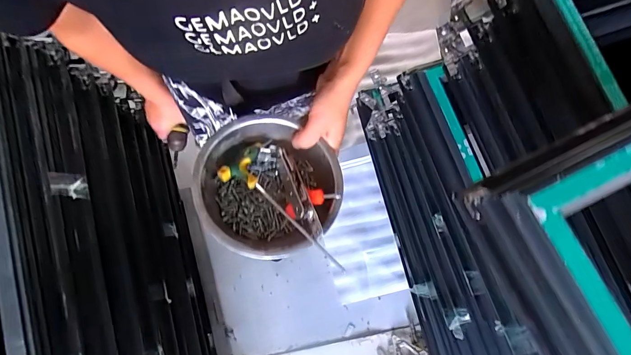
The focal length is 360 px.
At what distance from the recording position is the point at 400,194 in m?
1.03

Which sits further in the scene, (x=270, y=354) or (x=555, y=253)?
(x=270, y=354)

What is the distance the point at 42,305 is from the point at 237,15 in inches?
22.72

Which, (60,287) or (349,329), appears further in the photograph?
(349,329)

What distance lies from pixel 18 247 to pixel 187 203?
828mm

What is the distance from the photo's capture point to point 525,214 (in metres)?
0.33

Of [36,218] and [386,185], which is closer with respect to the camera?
[36,218]

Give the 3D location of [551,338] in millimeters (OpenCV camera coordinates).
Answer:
(245, 167, 350)

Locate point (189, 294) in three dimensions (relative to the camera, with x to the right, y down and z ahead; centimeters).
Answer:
(-37.4, 35.2, 107.0)

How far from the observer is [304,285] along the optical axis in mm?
1378

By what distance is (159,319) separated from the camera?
0.85 meters

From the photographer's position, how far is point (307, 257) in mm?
1399

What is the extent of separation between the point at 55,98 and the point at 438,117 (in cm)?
76.4

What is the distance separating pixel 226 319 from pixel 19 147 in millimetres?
932

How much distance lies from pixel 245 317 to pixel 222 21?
1.27 metres

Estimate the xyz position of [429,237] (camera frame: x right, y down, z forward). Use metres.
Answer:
(0.293, 0.153, 0.893)

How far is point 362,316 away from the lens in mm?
1345

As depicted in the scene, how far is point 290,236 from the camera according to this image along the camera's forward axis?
0.44 m

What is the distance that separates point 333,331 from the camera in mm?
1341

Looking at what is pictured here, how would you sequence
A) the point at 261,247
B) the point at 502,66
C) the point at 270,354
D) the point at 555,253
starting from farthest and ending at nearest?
the point at 270,354
the point at 502,66
the point at 261,247
the point at 555,253

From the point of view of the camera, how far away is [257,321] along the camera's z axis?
52.79 inches

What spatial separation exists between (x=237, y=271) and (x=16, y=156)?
0.90 metres

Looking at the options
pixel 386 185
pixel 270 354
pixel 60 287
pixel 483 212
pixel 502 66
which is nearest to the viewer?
pixel 483 212
